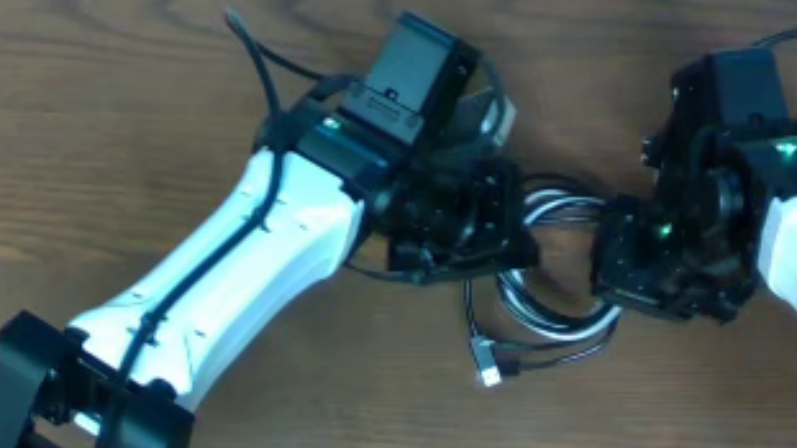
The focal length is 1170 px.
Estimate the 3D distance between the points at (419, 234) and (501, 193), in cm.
6.1
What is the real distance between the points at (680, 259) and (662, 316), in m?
0.08
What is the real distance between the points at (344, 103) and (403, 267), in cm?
15.2
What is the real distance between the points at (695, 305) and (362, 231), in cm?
27.6
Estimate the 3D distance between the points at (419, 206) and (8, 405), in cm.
32.0
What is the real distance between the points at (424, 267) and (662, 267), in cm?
15.2
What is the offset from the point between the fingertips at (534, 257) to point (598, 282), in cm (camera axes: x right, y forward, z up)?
3.0, -5.9, -2.1
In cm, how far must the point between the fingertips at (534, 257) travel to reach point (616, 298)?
7.1
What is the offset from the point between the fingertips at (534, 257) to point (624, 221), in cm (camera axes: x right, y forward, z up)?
4.8, -5.5, 2.1
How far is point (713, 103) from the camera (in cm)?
68.8
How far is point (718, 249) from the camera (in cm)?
69.3
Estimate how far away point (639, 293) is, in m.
0.77
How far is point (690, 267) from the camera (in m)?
0.73
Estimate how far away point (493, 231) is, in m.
0.74
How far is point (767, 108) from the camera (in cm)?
67.4
